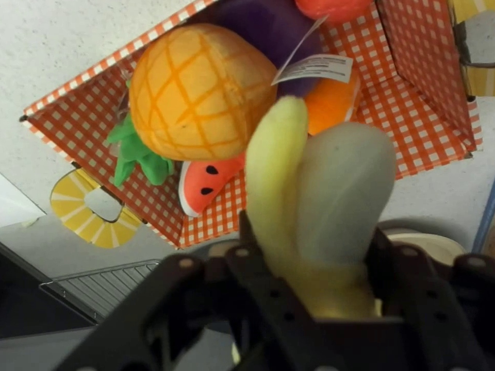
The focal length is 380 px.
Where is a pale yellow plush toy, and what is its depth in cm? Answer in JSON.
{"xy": [319, 179], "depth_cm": 13.0}
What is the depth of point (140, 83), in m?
0.207
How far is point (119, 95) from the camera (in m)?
0.326
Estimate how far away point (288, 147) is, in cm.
12.7
